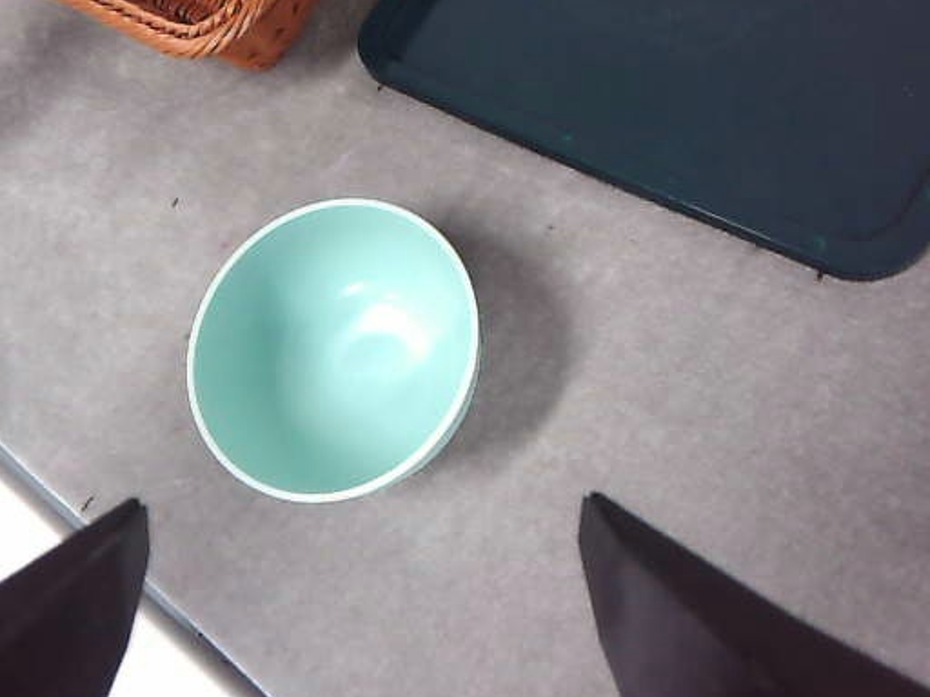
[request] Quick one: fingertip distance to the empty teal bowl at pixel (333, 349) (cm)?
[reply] 24.6 cm
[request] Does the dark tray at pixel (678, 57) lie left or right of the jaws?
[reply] Right
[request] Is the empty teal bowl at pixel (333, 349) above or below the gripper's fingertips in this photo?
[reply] Above
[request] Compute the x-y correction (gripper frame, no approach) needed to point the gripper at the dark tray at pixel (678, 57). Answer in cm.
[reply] 13.5 cm right; 5.2 cm up
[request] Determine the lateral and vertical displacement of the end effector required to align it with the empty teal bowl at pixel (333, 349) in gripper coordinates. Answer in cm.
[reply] 1.4 cm left; 7.1 cm down
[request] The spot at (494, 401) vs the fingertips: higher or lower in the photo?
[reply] Higher
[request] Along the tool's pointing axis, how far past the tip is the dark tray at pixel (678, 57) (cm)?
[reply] 26.6 cm
